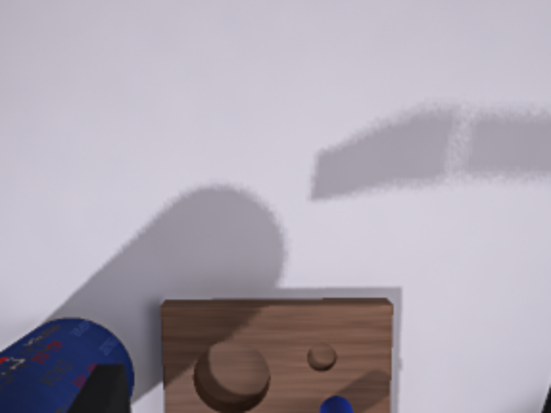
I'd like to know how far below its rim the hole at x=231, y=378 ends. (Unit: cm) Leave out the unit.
1.1
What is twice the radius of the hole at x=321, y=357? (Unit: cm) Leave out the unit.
1.2
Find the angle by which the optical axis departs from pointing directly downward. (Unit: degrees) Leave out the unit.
3
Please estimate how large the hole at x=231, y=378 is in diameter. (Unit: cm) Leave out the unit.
3.2
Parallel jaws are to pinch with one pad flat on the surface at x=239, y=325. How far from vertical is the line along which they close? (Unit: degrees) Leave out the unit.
0
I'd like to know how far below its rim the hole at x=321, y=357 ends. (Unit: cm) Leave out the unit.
0.4
